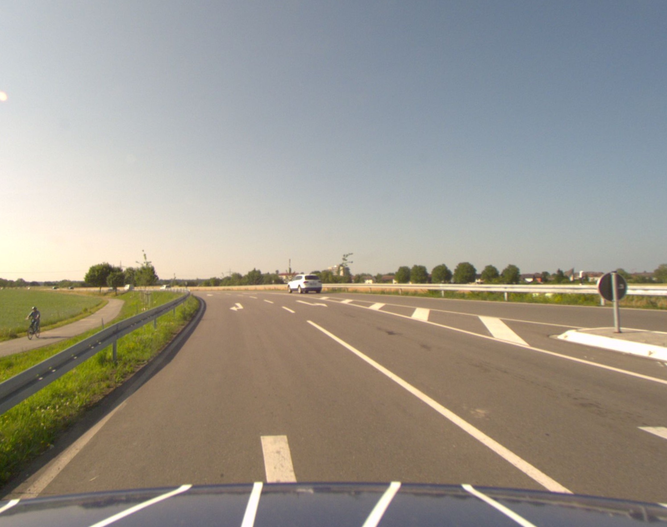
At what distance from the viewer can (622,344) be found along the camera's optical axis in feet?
29.5

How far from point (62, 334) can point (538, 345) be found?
23626mm

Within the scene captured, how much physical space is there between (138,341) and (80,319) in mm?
29838

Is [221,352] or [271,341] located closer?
[221,352]

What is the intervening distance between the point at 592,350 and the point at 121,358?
9329 millimetres

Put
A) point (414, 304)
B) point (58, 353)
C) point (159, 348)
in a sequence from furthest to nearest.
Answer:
1. point (414, 304)
2. point (58, 353)
3. point (159, 348)

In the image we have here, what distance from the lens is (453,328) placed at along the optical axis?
40.4 ft

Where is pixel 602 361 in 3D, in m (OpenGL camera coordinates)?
(4.54, -1.72, -8.03)

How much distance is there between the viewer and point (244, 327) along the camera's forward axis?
12.8 m

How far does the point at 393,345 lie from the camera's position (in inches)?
378

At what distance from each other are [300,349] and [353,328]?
11.4 ft

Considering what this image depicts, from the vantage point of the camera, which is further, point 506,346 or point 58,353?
point 58,353

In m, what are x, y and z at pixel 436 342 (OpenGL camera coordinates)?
(2.27, -1.84, -9.97)

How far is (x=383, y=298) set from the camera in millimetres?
25717

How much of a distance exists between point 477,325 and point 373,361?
5804 millimetres

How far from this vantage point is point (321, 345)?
9636 millimetres

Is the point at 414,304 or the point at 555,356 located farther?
the point at 414,304

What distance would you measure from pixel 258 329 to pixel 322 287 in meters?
20.2

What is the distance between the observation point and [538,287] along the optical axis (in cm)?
1935

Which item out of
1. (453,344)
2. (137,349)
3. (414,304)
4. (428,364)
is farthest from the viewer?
(414,304)

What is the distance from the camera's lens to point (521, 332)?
11575mm

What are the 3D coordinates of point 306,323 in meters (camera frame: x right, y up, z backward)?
(-1.01, -2.02, -13.68)

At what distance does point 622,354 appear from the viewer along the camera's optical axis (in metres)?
8.32
